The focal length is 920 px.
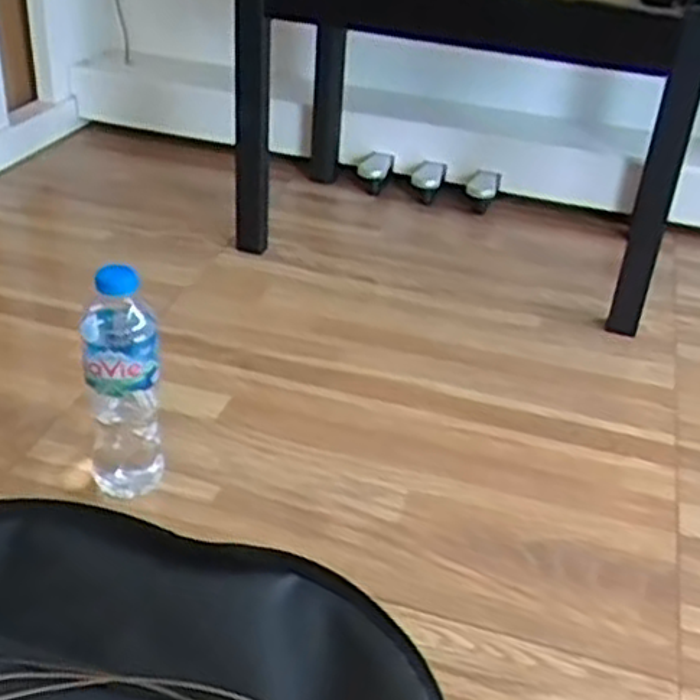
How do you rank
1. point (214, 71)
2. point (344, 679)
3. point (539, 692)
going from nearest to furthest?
point (344, 679) → point (539, 692) → point (214, 71)

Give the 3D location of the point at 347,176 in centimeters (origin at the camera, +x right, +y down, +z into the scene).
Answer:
(-0.5, -27.6, 146.1)

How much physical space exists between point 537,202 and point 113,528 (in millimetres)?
992

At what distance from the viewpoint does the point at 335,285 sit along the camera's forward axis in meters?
1.20

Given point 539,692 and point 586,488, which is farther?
point 586,488

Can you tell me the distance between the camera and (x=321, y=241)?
51.70 inches

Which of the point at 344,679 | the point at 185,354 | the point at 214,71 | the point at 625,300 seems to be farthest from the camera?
the point at 214,71

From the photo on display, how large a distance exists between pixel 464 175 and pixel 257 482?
2.450 ft

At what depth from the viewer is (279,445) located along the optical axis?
910mm

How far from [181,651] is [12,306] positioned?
0.71m

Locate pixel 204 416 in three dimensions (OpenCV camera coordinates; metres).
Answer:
(-0.149, 0.068, 0.936)

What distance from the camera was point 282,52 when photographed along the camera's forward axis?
1.42 meters

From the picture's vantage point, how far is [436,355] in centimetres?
106.0

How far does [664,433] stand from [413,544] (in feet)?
1.07

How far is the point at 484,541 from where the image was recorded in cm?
81.2

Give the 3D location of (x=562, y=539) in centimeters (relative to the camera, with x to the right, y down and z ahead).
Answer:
(18.9, 16.8, 82.0)

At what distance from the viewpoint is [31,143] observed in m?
1.48

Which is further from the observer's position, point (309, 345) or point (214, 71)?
point (214, 71)

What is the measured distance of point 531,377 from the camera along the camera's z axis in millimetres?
1021

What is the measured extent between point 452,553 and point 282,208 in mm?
712

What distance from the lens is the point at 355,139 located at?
1.47m

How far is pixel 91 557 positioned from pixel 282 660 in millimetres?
154
